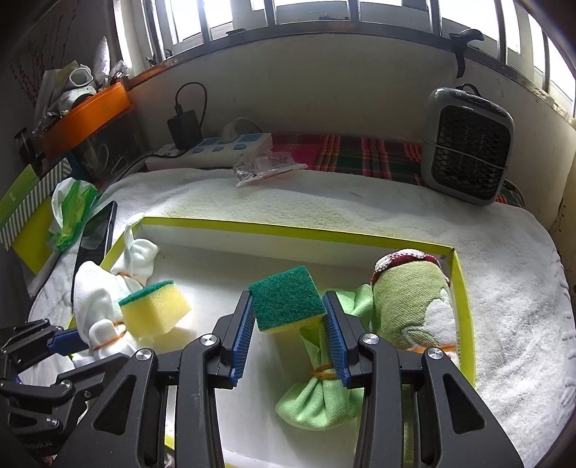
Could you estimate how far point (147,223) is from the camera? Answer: approx. 7.2 in
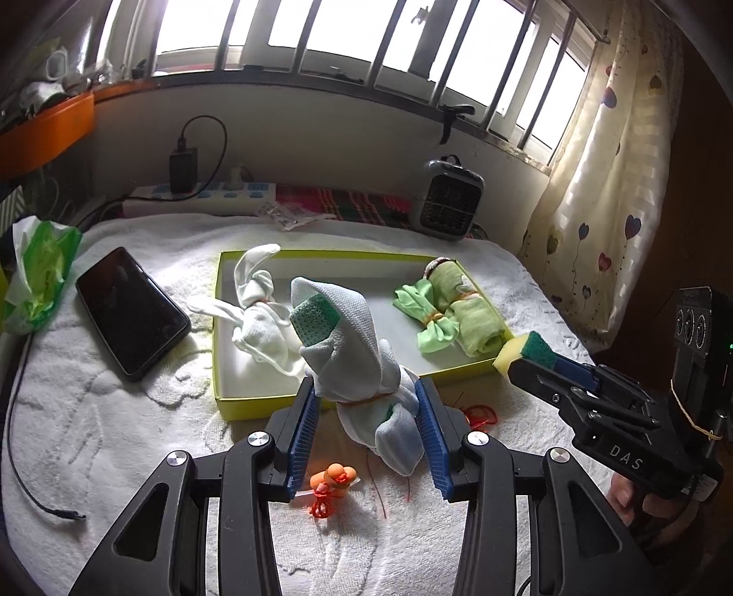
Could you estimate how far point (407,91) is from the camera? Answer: approx. 17.0 in
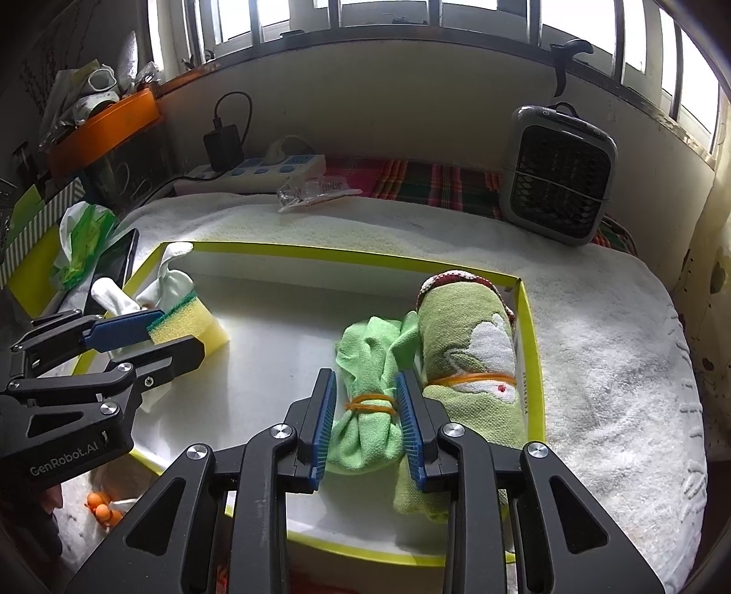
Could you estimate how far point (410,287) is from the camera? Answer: approx. 6.7 in
